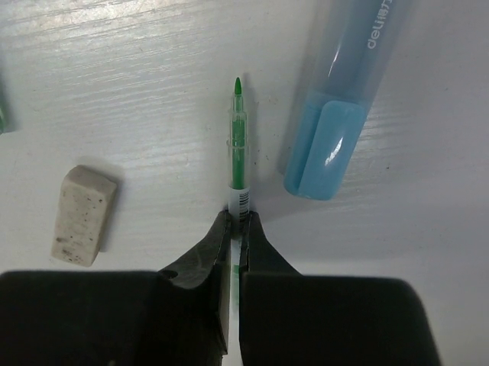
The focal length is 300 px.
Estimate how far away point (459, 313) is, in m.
0.191
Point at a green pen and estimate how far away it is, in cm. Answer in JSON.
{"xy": [238, 152], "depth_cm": 12.4}
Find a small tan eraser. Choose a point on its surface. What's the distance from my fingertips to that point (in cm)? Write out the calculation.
Where the fingertips would meet: at (239, 219), depth: about 14.9 cm
Small tan eraser: at (87, 194), depth: about 13.0 cm
Ahead = object depth - fingertip depth = 13.0 - 14.9 = -1.9 cm
Right of the fingertips: about -6.6 cm
Down from the fingertips: about -1.3 cm
Total distance = sqrt(ahead^2 + right^2 + down^2) = sqrt((-1.9)^2 + (-6.6)^2 + (-1.3)^2) = 7.0 cm
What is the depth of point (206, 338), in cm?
6.3
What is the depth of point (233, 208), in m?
0.136
